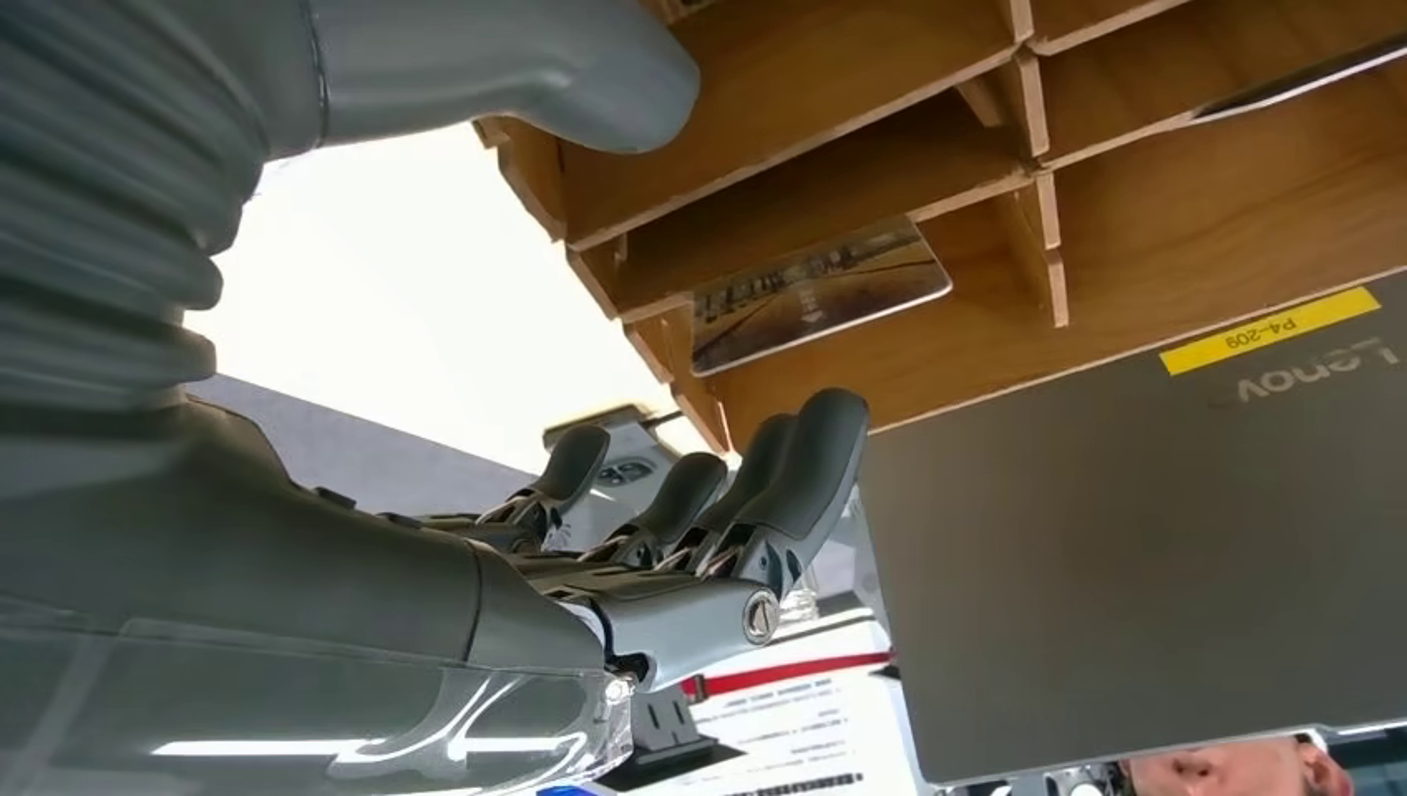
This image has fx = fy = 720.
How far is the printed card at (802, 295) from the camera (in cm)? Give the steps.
Actual size ≈ 5.2 cm
Opposite edges: (693, 333), (932, 252)
Size in the image = √((932 − 693)² + (333 − 252)²) = 252 px
Distance from the camera = focal length × actual size / size in the image = 720 × 5.2 / 252 = 14.9 cm
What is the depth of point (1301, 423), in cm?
26.8
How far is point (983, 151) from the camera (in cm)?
16.0
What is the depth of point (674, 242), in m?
0.181
